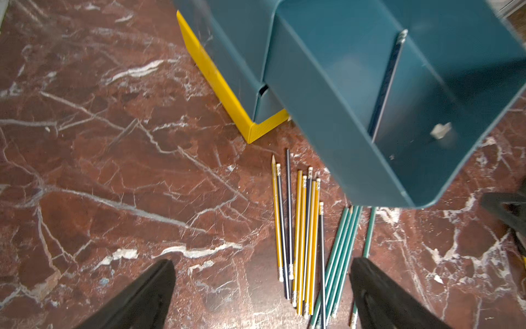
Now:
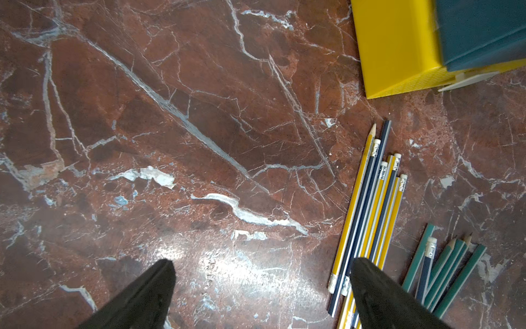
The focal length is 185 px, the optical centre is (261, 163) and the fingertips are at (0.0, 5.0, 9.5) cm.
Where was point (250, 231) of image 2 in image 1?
[200, 263]
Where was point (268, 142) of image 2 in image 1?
[193, 198]
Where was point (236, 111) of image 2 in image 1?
[166, 189]
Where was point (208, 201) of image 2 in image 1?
[164, 255]
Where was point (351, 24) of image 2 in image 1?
[222, 106]
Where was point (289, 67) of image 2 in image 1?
[193, 147]
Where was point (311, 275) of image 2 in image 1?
[256, 276]
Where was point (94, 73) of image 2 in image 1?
[69, 206]
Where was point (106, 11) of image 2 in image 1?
[69, 167]
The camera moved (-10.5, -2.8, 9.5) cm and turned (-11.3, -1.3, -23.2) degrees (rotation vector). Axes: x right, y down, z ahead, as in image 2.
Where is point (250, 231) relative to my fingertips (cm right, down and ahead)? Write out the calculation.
In image 1: (200, 263)
Lens distortion: small
Without the rotation = (200, 263) rotated by (11.3, 1.3, 23.2) degrees = (184, 192)
Disparity in x = 184 − 250 = -66 px
Pixels from centre = 184 − 261 = -77 px
Depth = (focal length × move right − pixels from centre × move ahead) ÷ disparity = (185 × (-10.5) − (-77) × 9.5) ÷ (-66) = (-1942.5 − (-731.5)) ÷ (-66) = -1211 ÷ (-66) = 18.3 cm
Right of the camera ≈ -1.1 cm
Down from the camera ≈ 6.3 cm
From the fingertips = (right, down, depth) − fingertips = (-1.1, 6.3, 18.3) − (0.0, 5.0, 9.5) = (-1.1, 1.3, 8.8) cm
Would closing now pinch that exact spot? no
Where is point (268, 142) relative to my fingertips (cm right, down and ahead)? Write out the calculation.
In image 1: (193, 198)
Lens distortion: small
Without the rotation = (193, 198) rotated by (11.3, 1.3, 23.2) degrees = (197, 134)
Disparity in x = 197 − 268 = -71 px
Pixels from centre = 197 − 261 = -64 px
Depth = (focal length × move right − pixels from centre × move ahead) ÷ disparity = (185 × (-10.5) − (-64) × 9.5) ÷ (-71) = (-1942.5 − (-608)) ÷ (-71) = -1334.5 ÷ (-71) = 18.8 cm
Right of the camera ≈ 0.6 cm
Down from the camera ≈ -2.0 cm
From the fingertips = (right, down, depth) − fingertips = (0.6, -2.0, 18.8) − (0.0, 5.0, 9.5) = (0.6, -7.0, 9.3) cm
Would closing now pinch that exact spot? no
